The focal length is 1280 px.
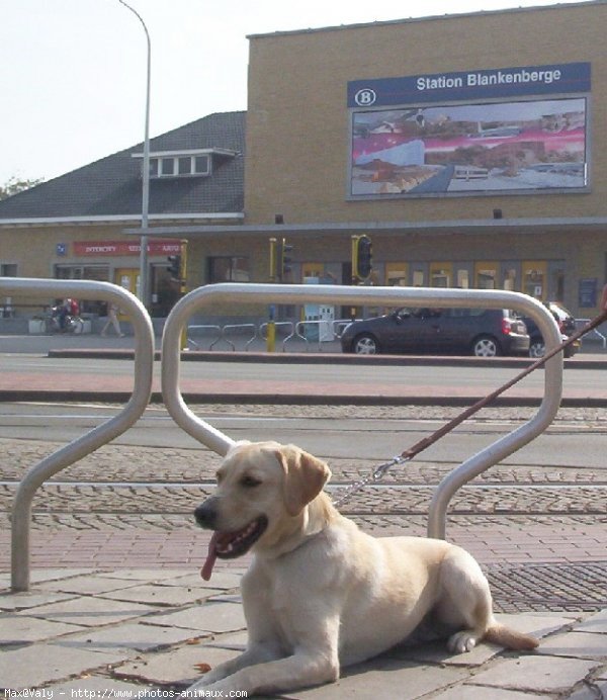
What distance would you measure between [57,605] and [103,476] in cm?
464

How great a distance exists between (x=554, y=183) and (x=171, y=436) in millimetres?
35096

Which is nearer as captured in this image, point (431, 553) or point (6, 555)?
point (431, 553)

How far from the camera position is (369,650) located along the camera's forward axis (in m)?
4.48

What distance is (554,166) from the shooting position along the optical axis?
45.8 meters

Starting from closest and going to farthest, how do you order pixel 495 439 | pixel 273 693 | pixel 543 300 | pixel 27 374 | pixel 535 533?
pixel 273 693 < pixel 535 533 < pixel 495 439 < pixel 27 374 < pixel 543 300

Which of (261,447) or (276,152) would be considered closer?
(261,447)

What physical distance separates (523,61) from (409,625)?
43952 mm

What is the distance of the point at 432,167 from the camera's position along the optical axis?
47.9 metres

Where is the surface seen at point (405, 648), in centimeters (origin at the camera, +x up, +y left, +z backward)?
(-110, -38, -474)

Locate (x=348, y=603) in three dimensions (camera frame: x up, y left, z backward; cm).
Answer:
(-85, -15, -432)

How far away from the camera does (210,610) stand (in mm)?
5281

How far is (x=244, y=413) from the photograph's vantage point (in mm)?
15906

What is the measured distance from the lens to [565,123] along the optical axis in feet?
150

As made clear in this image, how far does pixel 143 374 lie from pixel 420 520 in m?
2.89

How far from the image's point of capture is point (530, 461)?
36.7 ft

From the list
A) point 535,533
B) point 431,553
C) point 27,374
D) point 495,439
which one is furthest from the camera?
point 27,374

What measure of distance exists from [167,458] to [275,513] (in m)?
7.02

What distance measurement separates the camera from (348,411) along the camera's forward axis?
16531 millimetres

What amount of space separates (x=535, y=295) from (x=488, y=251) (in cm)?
247

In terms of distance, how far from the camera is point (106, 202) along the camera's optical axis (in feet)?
180

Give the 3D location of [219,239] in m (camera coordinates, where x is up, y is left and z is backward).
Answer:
(4.49, 3.42, -52.00)
